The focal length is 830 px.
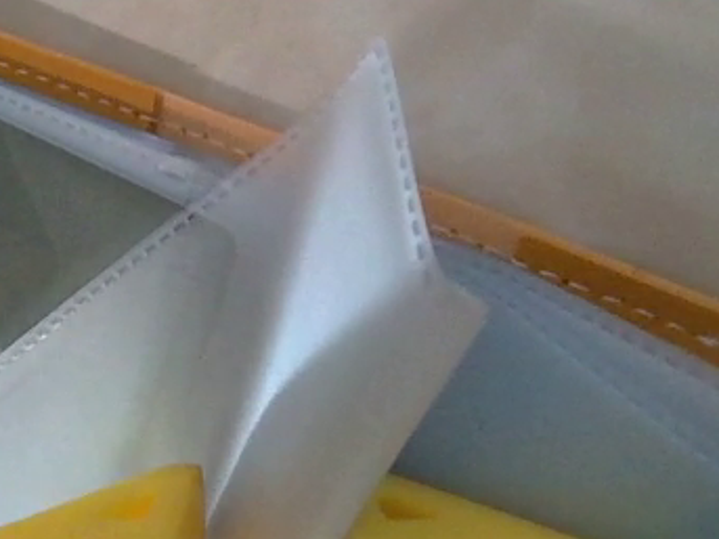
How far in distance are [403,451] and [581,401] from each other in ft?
0.064

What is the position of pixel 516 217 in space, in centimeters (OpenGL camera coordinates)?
(1.6, 0.6, -8.8)

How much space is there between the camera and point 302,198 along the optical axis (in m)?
0.088

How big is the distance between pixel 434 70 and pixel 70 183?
4.5 cm

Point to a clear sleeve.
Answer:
(298, 250)

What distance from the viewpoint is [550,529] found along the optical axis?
78 mm

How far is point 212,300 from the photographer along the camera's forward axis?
92mm

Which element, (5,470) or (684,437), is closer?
(684,437)

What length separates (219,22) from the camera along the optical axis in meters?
0.094

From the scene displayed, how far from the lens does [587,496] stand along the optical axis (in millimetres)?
84

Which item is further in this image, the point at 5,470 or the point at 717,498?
the point at 5,470

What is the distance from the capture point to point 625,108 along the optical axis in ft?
0.272

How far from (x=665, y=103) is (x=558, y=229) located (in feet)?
0.052

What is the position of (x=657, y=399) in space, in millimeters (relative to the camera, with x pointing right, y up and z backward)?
(27, -12, -82)

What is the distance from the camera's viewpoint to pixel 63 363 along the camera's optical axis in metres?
0.100

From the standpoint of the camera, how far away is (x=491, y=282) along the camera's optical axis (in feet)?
0.281

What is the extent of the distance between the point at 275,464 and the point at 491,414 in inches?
0.91
